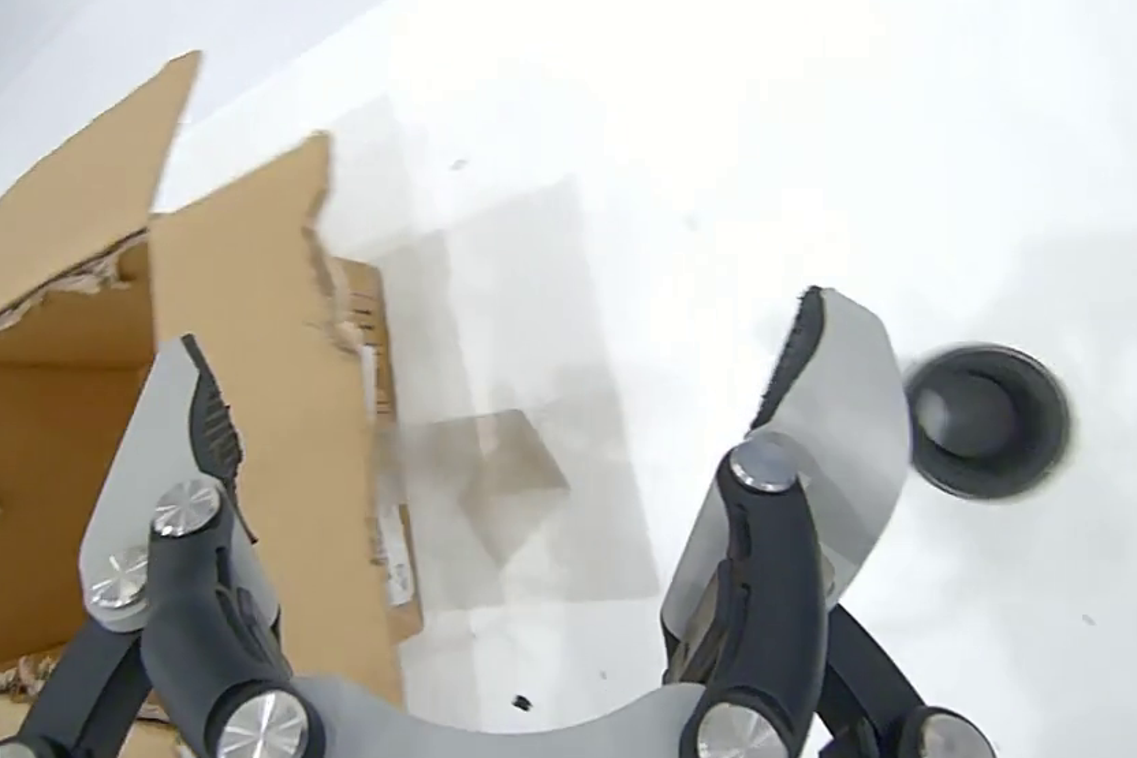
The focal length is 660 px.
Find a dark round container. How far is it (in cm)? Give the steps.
Pixel: (984, 421)
Edge pixels: (982, 344), (997, 501)
Size in pixels = √((997 − 982)² + (501 − 344)²) = 158 px
Actual size ≈ 5.0 cm
Distance from the camera = focal length × actual size / size in pixels = 660 × 5.0 / 158 = 20.9 cm
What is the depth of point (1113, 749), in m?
0.226
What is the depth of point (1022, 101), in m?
0.266
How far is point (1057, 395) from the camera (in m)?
0.194
